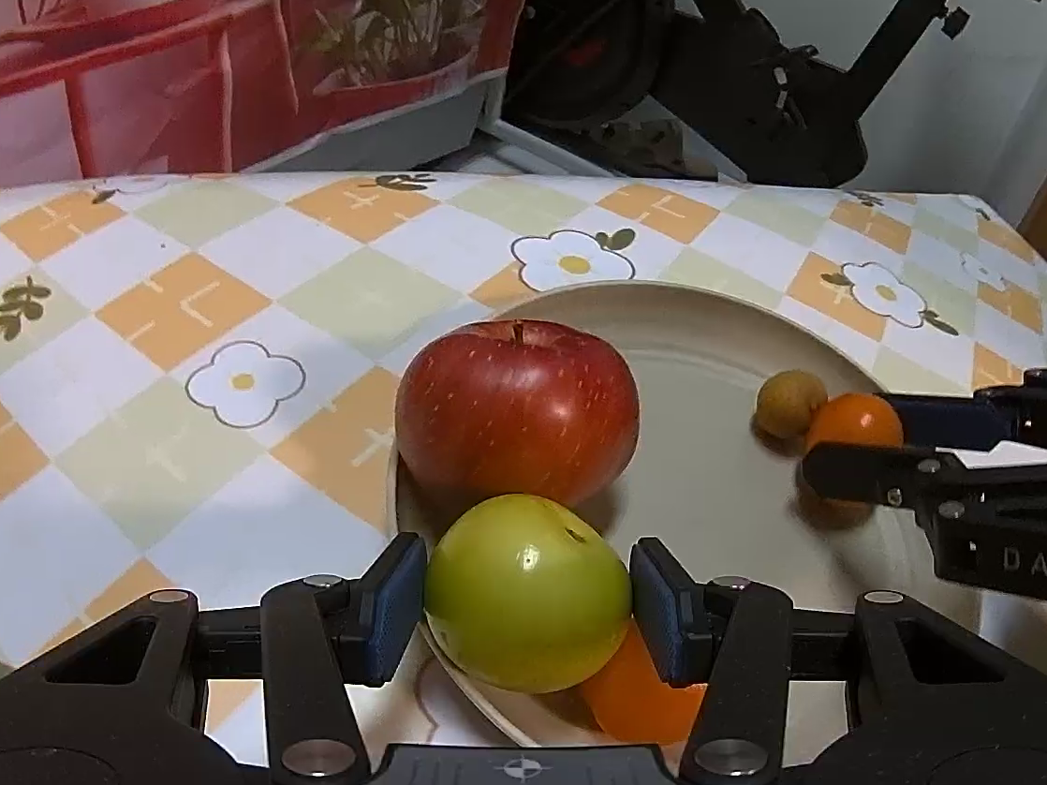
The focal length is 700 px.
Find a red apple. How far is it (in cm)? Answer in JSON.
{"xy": [504, 406], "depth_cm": 17.5}
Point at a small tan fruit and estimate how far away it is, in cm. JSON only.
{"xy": [790, 397], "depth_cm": 24.4}
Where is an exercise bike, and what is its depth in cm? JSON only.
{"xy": [603, 37], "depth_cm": 116.1}
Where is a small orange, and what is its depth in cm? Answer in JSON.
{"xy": [634, 705], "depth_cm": 15.5}
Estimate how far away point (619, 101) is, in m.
1.236
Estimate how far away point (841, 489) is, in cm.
20.8
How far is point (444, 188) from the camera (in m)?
0.356
